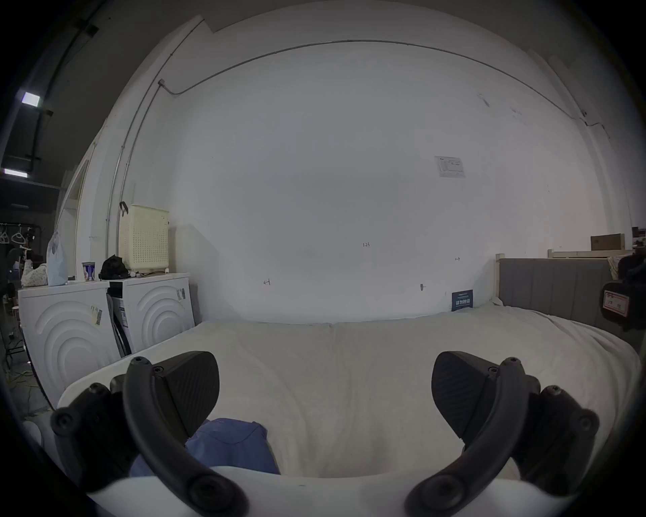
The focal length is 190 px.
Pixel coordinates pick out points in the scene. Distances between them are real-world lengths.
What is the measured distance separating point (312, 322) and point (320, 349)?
42.6 centimetres

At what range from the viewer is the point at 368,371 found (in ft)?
1.798

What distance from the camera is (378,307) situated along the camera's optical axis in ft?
3.664

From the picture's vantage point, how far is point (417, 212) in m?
1.090

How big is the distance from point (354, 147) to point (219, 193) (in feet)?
3.401

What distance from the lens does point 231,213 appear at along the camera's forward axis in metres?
1.249

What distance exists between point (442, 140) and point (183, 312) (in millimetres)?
2214

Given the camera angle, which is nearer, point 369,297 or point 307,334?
point 307,334

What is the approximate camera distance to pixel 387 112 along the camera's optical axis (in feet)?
3.611

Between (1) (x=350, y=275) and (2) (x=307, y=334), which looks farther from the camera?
(1) (x=350, y=275)

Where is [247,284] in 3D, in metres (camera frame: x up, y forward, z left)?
(-0.169, 1.228, 0.512)

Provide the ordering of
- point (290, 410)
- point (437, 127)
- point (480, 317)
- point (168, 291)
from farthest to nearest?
point (437, 127)
point (168, 291)
point (480, 317)
point (290, 410)

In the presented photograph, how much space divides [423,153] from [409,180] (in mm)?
259

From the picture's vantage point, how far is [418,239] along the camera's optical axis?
1.090 m

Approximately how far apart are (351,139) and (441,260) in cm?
99.2

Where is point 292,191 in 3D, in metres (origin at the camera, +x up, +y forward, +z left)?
(0.440, 1.189, 0.201)

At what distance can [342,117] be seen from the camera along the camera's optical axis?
44.99 inches

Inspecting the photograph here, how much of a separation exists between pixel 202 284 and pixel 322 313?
0.946 metres

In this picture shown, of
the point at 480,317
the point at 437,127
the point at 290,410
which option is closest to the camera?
the point at 290,410

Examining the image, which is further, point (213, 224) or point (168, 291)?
point (213, 224)

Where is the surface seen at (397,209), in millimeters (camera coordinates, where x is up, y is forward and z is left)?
(306, 1106, -460)

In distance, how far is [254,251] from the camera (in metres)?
1.222

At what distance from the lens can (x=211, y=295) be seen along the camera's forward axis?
127.4cm
